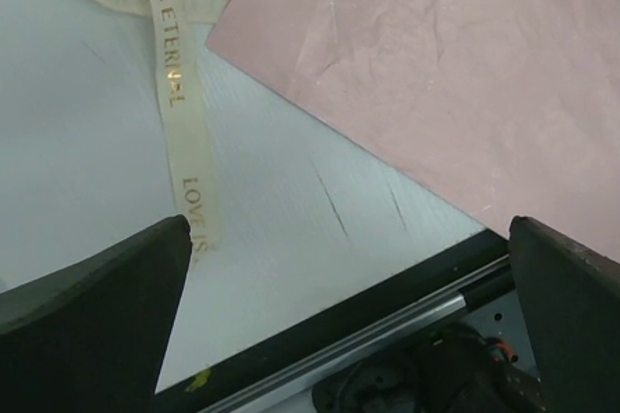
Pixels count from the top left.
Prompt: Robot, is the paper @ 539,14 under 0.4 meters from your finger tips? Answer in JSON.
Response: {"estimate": true}

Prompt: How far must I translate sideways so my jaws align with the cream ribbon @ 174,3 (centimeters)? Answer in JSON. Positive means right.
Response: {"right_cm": -10.5}

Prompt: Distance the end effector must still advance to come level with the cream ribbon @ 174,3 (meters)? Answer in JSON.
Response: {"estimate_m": 0.196}

